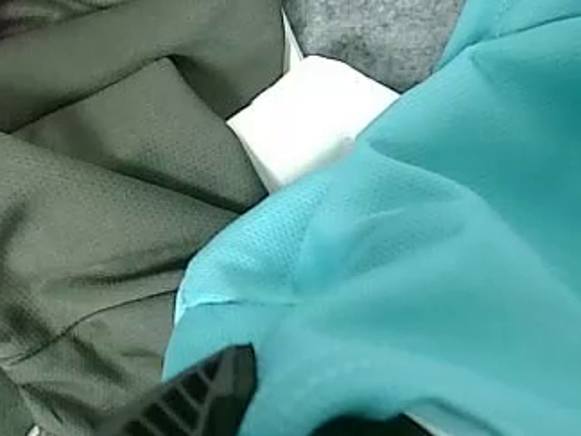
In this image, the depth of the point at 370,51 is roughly 0.249 meters.
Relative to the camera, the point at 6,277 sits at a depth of 0.212 meters.
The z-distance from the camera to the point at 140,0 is 0.232 meters.
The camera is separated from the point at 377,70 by 0.248 meters.
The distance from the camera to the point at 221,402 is 0.116 meters.
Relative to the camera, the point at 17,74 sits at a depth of 0.226 meters.
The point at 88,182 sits 0.202 meters from the camera.
